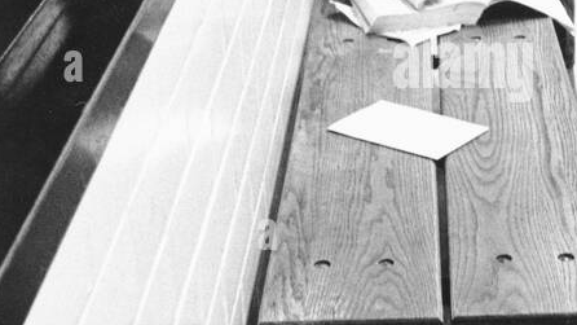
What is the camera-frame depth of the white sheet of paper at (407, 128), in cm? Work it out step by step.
Edge pixels: (327, 132), (487, 129)
Physical size parallel to the image plane ≈ 27.7 cm
Size in pixels = √((487 − 327)² + (132 − 129)²) = 160 px
Focal length ≈ 1370 px
Distance from the camera = focal length × physical size / size in pixels = 1370 × 27.7 / 160 = 237.2 cm
